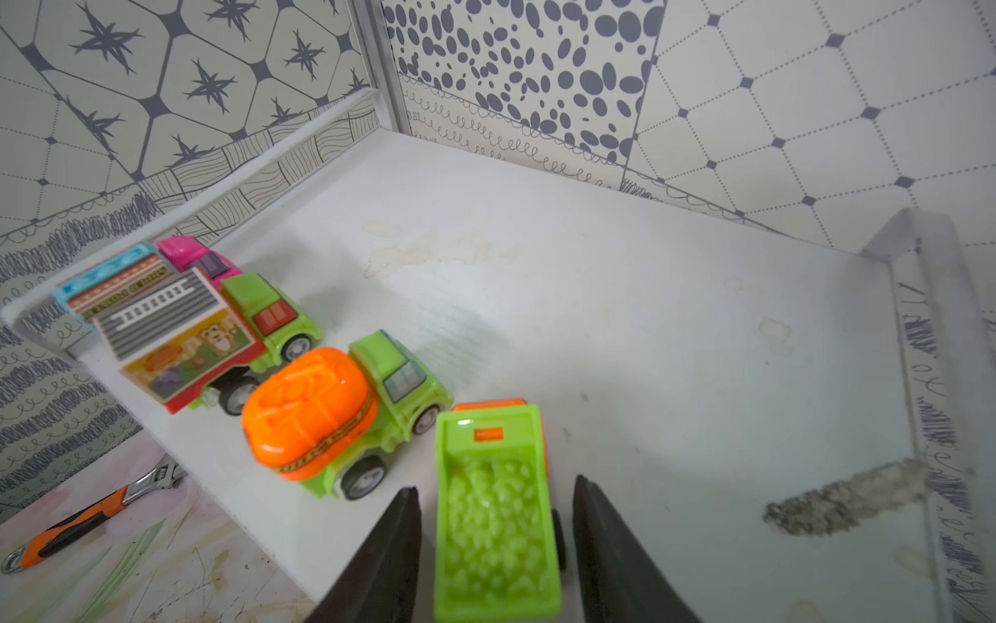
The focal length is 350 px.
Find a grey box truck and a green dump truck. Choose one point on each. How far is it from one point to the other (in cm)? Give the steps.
Grey box truck: pixel (177, 333), depth ~ 9.9 cm
Green dump truck: pixel (493, 512), depth ~ 8.0 cm
Difference across the image ~ 9.7 cm
Depth difference = 9.9 - 8.0 = 1.9 cm
Straight-line distance = sqrt(difference across the image**2 + depth difference**2) = sqrt(9.7**2 + 1.9**2) = 9.9 cm
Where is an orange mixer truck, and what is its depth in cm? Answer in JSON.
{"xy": [323, 410], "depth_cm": 8.7}
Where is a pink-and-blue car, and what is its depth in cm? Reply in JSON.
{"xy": [135, 263], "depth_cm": 12.6}
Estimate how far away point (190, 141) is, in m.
0.410
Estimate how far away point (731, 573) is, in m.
0.089
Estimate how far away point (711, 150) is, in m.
0.272
